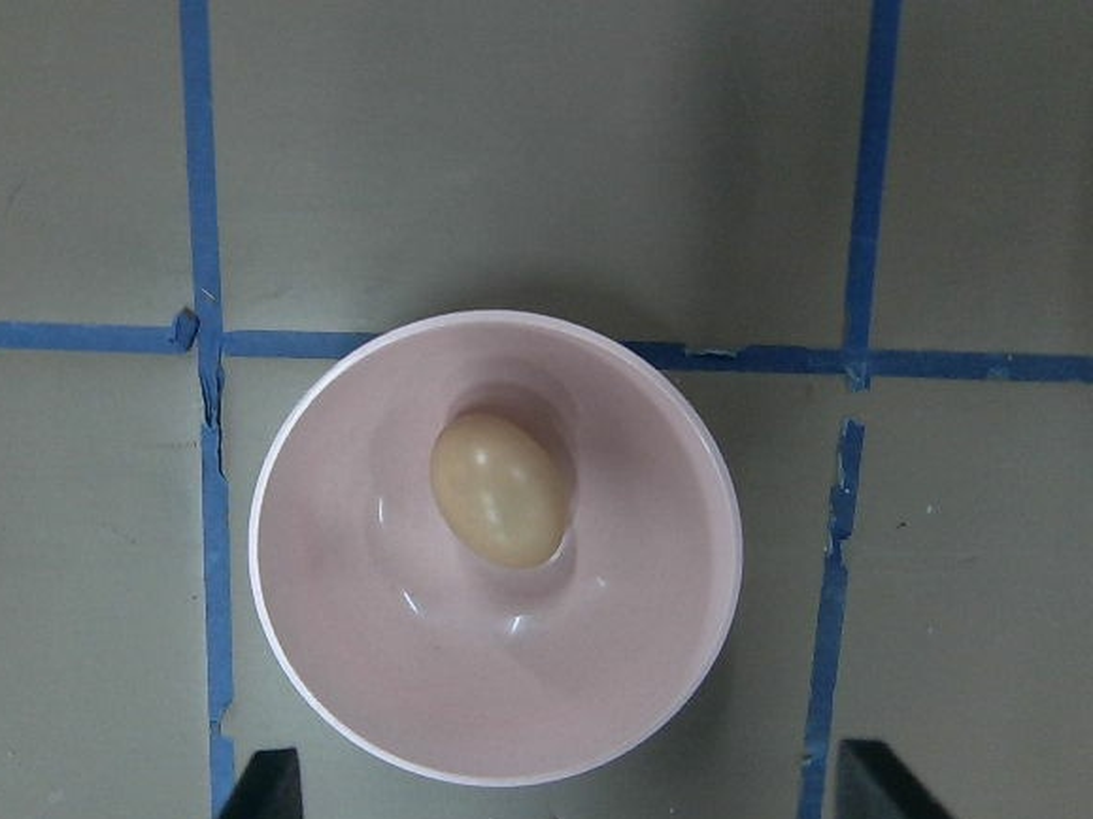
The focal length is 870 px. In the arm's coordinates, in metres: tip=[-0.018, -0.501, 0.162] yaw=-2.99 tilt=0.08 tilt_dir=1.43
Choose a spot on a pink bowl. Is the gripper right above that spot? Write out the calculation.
Pink bowl: pixel (474, 670)
Spot straight below the gripper: (540, 553)
Error right in the image ≈ -0.023 m
Error up in the image ≈ -0.048 m
Image right, in the arm's axes = (cos(yaw), sin(yaw)) = (cos(-2.99), sin(-2.99)) = (-0.989, -0.151)
Image up, in the arm's axes = (-sin(yaw), cos(yaw)) = (0.151, -0.989)
Move = error right · image right + error up · image up = -0.023 · (-0.989, -0.151) + (-0.048) · (0.151, -0.989) = (0.015, 0.051) m
New position = tip + move = (-0.018, -0.501) + (0.015, 0.051) = (-0.003, -0.450) m
Distance to move = √(0.015² + 0.051²) = 0.053 m
Lined up (within 0.02 m)? 0.053 ≥ 0.02, so no
